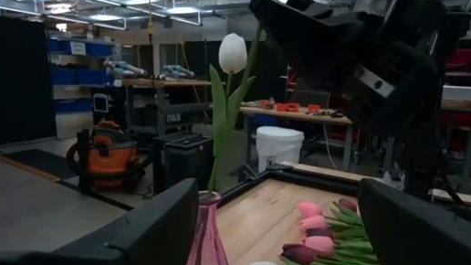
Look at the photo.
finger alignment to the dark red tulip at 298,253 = right 0.05 m, then down 0.25 m
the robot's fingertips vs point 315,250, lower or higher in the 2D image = higher
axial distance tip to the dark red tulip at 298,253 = 0.27 m
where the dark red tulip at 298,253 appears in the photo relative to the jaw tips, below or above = below
